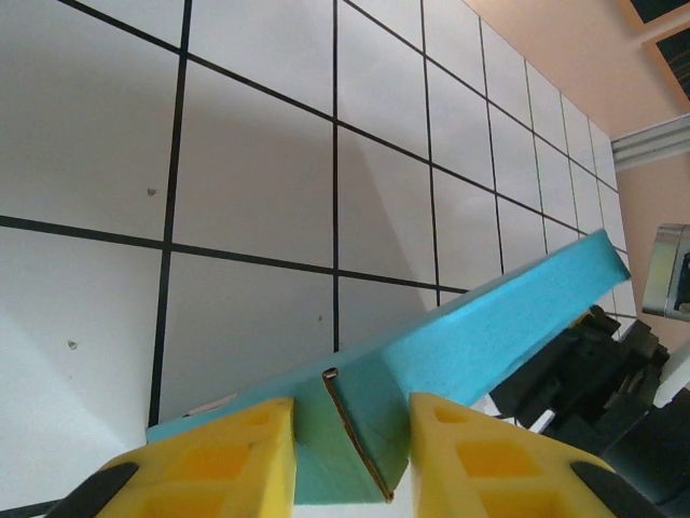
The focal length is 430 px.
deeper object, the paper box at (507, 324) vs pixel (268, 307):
Pixel (268, 307)
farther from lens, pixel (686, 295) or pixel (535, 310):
Pixel (686, 295)
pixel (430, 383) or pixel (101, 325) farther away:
Pixel (101, 325)
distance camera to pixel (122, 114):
18.8 centimeters
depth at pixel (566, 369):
21.4 centimeters
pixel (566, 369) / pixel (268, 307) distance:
15.5 centimeters
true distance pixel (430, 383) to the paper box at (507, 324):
4.4 centimeters
